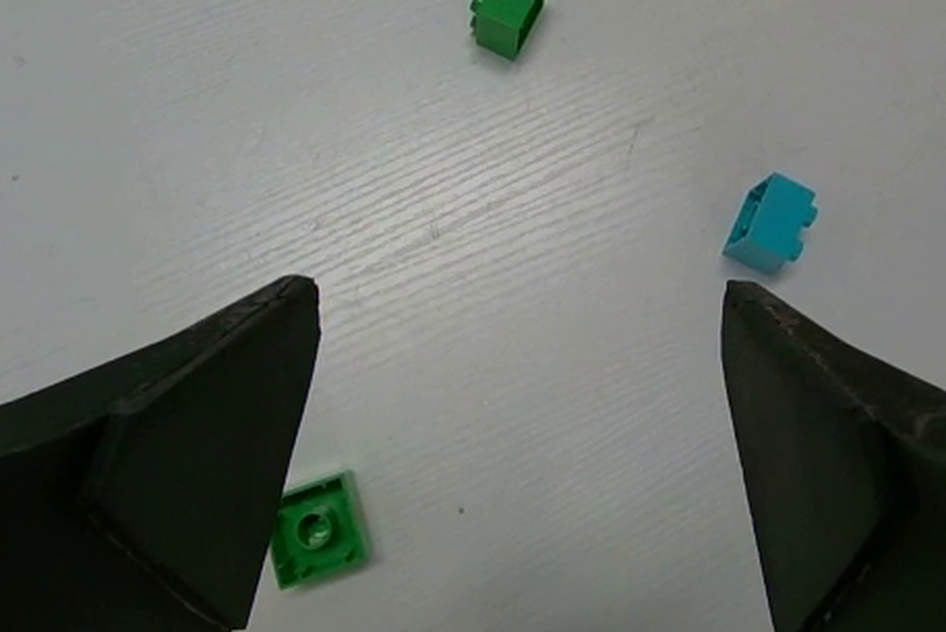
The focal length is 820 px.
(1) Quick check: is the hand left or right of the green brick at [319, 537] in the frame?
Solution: right
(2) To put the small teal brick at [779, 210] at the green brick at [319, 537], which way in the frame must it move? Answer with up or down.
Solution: down
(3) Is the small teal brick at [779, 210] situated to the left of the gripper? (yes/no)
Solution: no
